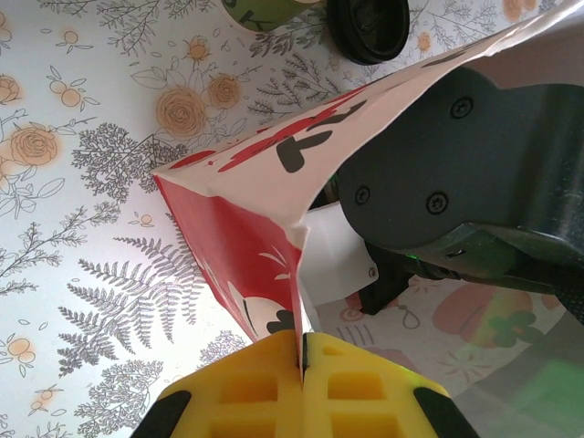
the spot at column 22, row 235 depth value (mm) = 250
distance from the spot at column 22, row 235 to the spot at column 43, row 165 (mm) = 52
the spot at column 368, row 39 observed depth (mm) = 349
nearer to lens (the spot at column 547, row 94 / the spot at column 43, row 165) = spot at column 547, row 94
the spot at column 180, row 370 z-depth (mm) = 311
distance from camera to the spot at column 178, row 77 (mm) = 288
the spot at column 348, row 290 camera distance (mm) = 211
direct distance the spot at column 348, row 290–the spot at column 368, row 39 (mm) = 263
